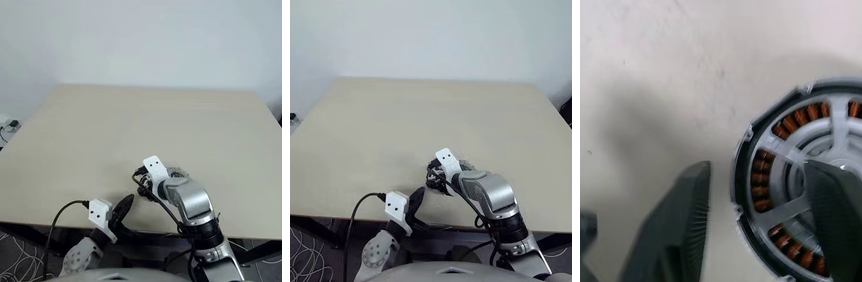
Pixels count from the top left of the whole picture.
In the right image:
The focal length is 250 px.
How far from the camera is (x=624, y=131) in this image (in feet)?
0.544

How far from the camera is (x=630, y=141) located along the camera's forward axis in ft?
0.536

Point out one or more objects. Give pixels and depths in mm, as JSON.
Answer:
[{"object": "spoked rotor", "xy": [840, 125], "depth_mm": 99}]

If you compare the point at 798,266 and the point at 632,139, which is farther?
the point at 632,139

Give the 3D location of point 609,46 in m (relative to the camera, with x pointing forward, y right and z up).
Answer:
(0.178, -0.078, 0.067)

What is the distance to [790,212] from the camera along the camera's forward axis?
100 millimetres

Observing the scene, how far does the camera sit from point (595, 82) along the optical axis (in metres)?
0.178

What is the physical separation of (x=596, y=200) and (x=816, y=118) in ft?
0.471

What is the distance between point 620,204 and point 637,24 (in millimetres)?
122

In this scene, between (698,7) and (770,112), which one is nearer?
(770,112)

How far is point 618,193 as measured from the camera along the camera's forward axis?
0.528 ft

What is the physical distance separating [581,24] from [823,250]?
0.212 m

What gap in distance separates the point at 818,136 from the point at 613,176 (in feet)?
0.418

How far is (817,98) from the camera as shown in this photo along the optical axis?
101 mm

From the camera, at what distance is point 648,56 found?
0.169 meters

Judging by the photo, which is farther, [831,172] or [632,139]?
[632,139]

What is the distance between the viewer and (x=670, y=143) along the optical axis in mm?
155

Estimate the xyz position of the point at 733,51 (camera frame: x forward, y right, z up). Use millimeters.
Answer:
(151, 8, 54)
